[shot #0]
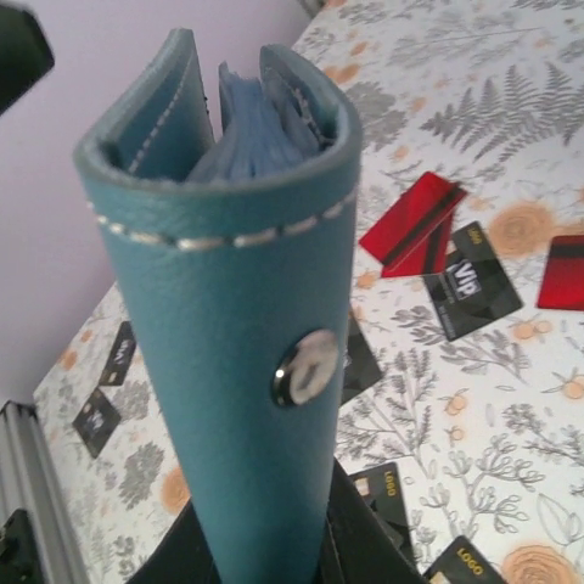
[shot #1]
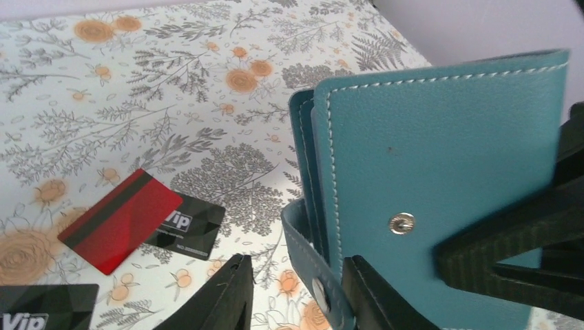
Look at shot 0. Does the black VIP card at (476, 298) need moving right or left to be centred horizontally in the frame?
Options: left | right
left
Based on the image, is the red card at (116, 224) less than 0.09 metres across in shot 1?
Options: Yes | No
Yes
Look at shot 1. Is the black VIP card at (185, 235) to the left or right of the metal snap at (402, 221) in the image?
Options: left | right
left
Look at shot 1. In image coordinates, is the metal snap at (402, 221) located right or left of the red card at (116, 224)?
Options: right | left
right
